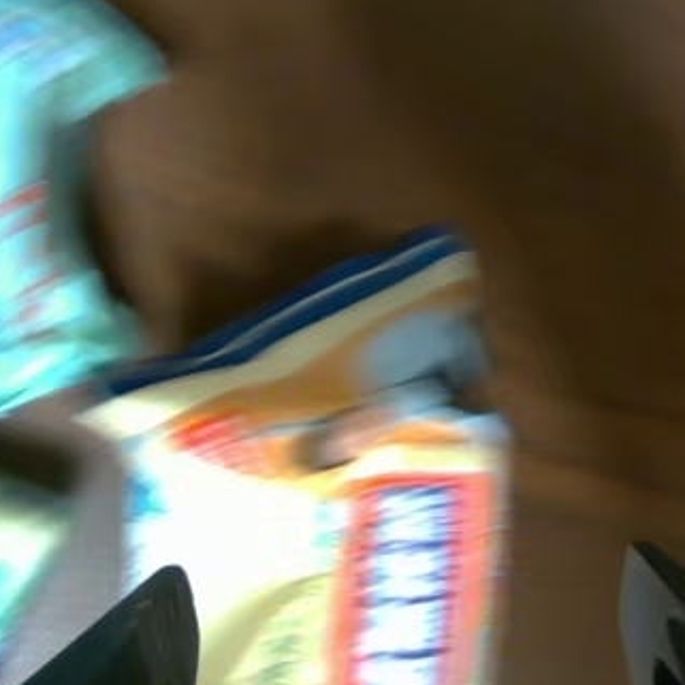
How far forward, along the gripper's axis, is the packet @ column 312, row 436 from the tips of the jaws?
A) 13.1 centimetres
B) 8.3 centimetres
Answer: B
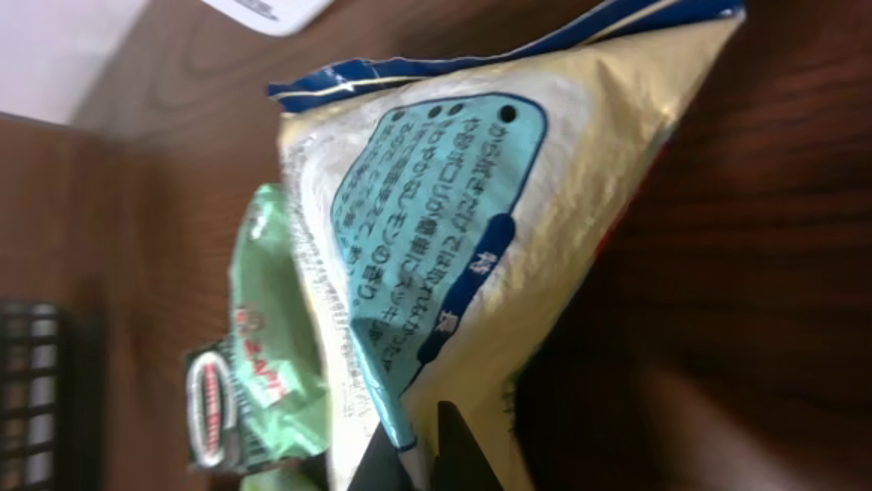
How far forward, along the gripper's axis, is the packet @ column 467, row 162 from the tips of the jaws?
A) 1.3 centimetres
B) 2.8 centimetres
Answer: B
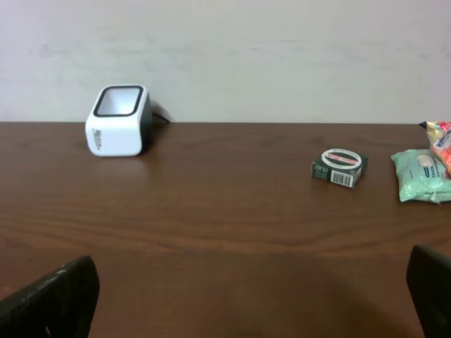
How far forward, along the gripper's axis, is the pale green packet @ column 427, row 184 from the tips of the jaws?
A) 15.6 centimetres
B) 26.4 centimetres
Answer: B
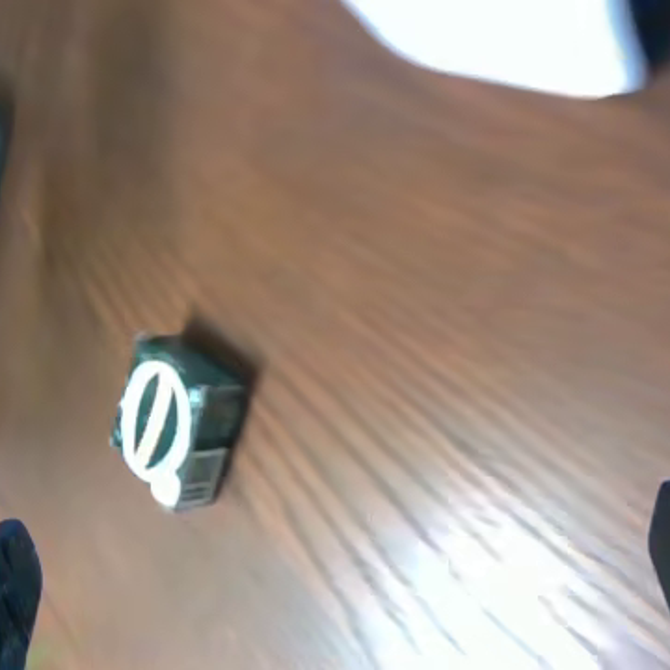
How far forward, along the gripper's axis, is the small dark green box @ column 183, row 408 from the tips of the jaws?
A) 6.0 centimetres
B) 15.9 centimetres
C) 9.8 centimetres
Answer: B
